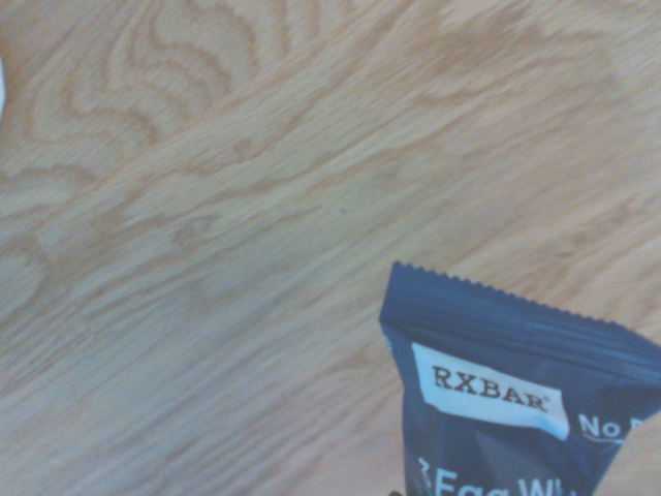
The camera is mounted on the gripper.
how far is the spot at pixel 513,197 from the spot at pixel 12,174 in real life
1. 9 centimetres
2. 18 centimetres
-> 2.
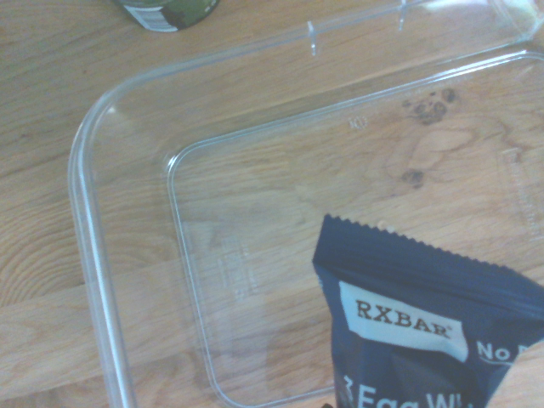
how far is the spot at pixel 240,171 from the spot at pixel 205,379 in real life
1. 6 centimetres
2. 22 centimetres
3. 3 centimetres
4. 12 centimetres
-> 4.
